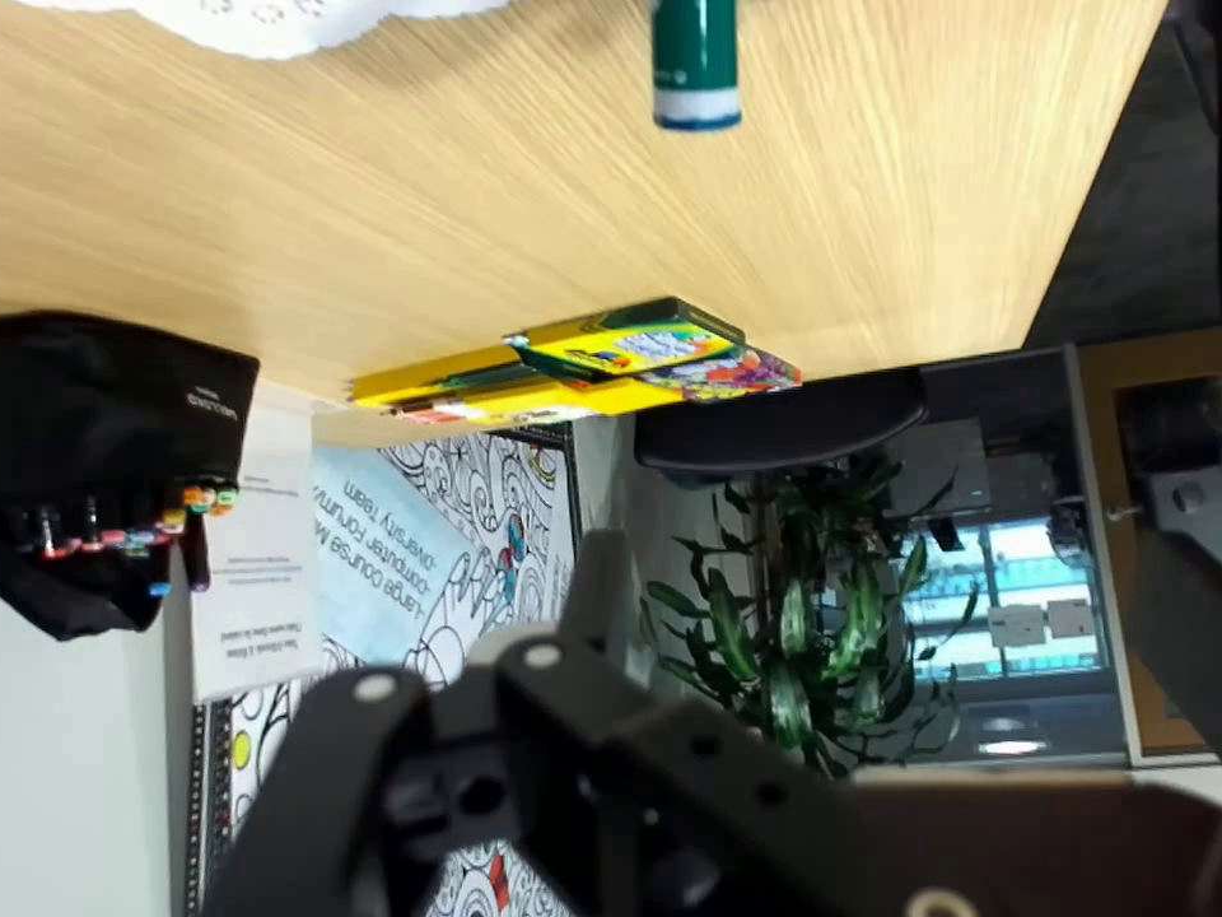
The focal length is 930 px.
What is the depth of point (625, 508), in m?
2.529
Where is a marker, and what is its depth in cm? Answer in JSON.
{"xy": [694, 64], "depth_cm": 19.3}
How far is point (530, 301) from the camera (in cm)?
70.9
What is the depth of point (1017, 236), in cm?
68.7
